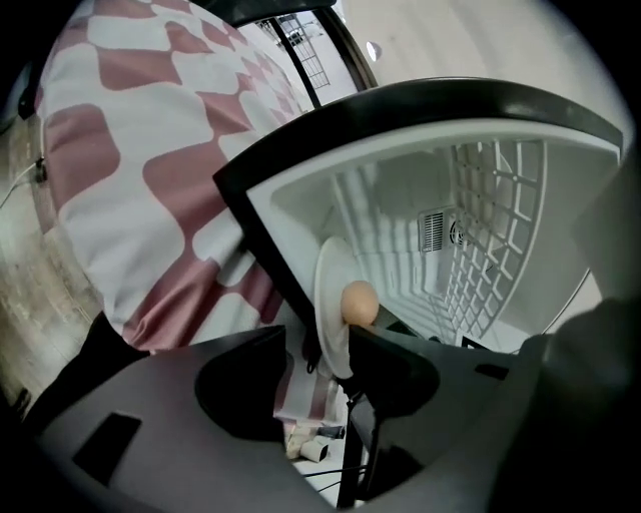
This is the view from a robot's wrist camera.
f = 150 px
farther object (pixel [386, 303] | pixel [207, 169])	Pixel [386, 303].
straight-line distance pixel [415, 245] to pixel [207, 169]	0.361 metres.
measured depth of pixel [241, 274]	0.119 metres.
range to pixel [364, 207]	0.271 metres.
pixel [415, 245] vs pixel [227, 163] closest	Pixel [227, 163].
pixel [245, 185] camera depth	0.082 metres.
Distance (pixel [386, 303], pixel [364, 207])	0.261 metres.
